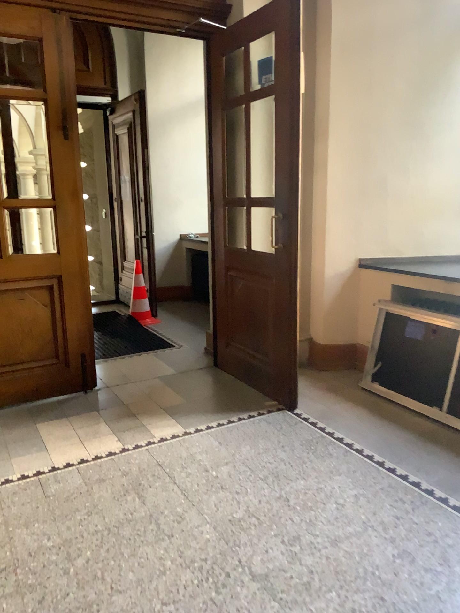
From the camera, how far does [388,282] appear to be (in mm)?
3955

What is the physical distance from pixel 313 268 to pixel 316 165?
0.85 meters

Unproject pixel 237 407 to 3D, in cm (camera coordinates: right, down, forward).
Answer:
(6, 75, 355)

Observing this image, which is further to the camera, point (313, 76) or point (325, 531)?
point (313, 76)

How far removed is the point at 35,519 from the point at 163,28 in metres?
3.21

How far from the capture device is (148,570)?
6.57 ft

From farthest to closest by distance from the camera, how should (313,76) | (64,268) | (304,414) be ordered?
(313,76)
(64,268)
(304,414)

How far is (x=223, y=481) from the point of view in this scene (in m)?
2.62

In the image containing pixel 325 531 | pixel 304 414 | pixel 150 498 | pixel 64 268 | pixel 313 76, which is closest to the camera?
pixel 325 531

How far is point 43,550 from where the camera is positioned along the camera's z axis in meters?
2.12

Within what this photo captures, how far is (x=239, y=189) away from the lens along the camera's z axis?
13.3 ft

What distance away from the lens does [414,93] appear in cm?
397

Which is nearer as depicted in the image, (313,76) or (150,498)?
(150,498)

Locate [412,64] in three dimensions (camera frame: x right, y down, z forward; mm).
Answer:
(1409, -1811, 3920)

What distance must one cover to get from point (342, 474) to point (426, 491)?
1.35 ft

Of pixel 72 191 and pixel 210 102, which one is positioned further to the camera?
pixel 210 102

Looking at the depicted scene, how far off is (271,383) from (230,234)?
4.21ft

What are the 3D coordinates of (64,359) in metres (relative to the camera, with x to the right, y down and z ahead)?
(-1.22, 0.44, 3.79)

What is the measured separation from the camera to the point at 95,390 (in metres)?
3.87

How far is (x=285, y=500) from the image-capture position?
8.02ft

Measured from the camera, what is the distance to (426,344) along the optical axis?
3.48 m

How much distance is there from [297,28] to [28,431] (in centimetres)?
307

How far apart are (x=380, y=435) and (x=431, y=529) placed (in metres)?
0.88
